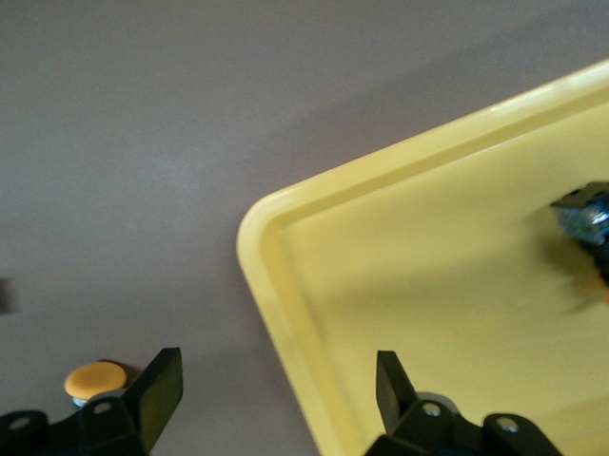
[request] left/right distance from the fingertips to the yellow tray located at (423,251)
Measure in millimeters.
[reply] 92 mm to the right.
[request] Distance from the jaw tips to the yellow tray along the approach axis (millimeters)?
[reply] 93 mm.
[request] From what the wrist cam shows, up or down to be dead-on the yellow tray?
[reply] Up.
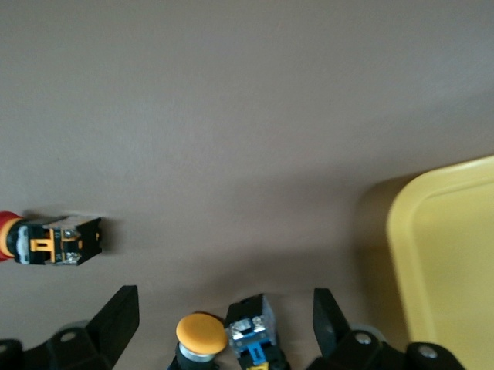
[request] left/right distance from the fingertips to the yellow tray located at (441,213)
Measure in millimeters.
[reply] 152 mm to the right.
[request] Distance from the jaw tips to the yellow tray along the approach axis (millimeters)?
[reply] 56 mm.
[request] From what the wrist cam shows, up or down to be dead-on the yellow tray?
[reply] Up.
